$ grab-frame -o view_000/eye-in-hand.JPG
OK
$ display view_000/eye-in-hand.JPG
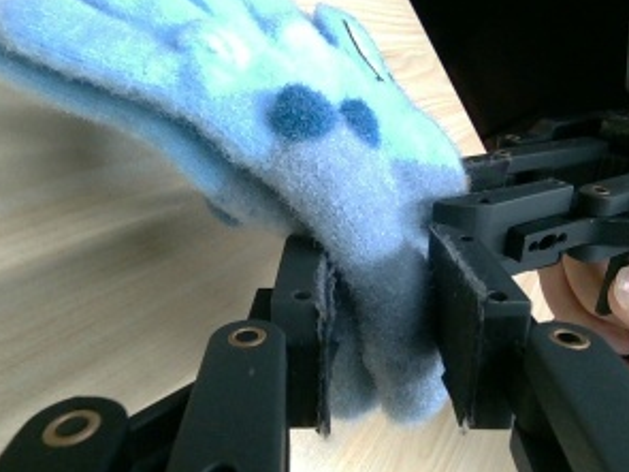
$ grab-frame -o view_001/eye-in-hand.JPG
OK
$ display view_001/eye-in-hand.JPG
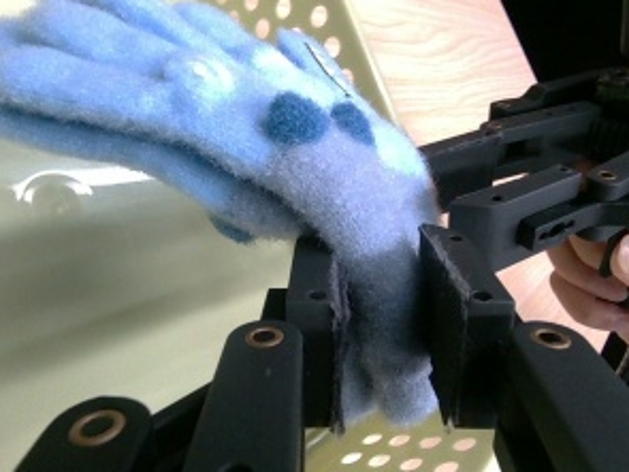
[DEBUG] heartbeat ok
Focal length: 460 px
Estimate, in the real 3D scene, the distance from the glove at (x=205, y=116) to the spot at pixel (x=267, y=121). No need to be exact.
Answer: 1 cm
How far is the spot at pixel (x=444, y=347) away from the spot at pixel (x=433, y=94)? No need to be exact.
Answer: 36 cm
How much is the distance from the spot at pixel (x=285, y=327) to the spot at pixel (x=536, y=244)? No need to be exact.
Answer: 9 cm
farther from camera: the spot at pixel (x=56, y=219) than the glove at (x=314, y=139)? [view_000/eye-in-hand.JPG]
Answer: yes
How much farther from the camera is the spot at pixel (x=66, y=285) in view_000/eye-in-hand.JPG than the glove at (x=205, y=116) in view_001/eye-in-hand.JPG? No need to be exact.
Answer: 4 cm
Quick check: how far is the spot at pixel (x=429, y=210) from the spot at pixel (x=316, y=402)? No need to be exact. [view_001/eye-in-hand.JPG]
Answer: 6 cm
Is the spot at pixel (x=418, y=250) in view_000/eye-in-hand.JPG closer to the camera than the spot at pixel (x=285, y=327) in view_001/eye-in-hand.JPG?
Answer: no
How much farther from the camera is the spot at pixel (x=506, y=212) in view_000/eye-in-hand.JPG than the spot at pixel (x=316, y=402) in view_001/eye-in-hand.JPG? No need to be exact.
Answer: 2 cm
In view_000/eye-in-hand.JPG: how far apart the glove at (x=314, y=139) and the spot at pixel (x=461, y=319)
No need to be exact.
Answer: 4 cm
